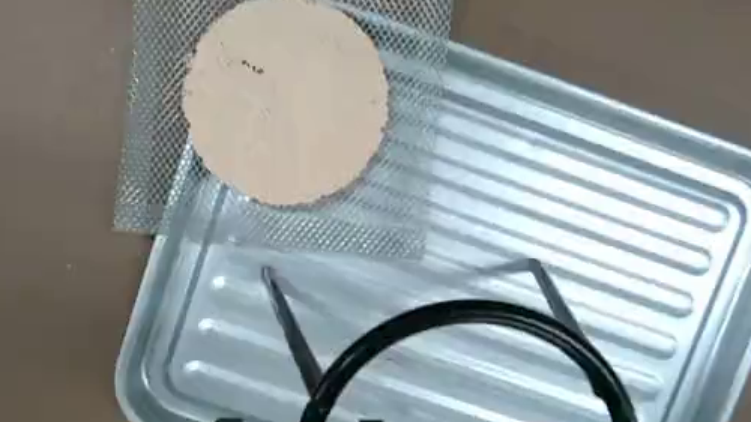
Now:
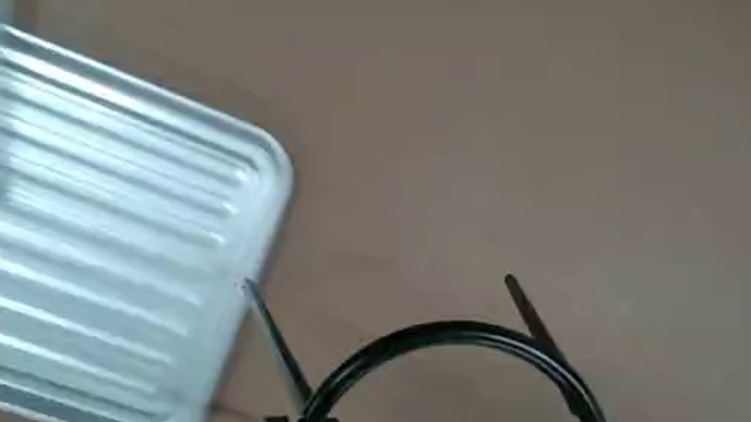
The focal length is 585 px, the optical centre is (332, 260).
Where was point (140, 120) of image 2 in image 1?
[590, 152]
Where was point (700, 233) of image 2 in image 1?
out of view
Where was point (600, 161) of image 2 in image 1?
out of view
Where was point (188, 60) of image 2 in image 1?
[650, 68]
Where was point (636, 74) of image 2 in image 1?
out of view
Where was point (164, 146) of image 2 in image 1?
[620, 184]
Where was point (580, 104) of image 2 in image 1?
out of view
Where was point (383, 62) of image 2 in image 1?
out of view
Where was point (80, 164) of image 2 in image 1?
[514, 213]
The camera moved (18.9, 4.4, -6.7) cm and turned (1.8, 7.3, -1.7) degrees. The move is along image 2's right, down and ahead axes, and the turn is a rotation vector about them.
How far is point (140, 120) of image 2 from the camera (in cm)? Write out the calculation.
Same point in image 1: (590, 152)
Lens distortion: small
Corrected for the turn = (590, 152) rotated by (-1.8, -7.3, 1.7) degrees = (507, 182)
Shift in x = 507 - 140 = 367 px
Pixels from centre = 507 - 332 = 175 px
Depth = (focal length * move right - pixels from centre * move ahead) / shift = (585 * 18.9 - 175 * (-6.7)) / 367 = (11056.5 - (-1172.5)) / 367 = 12229 / 367 = 33.3 cm
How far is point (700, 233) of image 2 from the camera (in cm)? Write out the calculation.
Same point in image 1: out of view, so can't triangulate
Estimated depth: about 38.4 cm
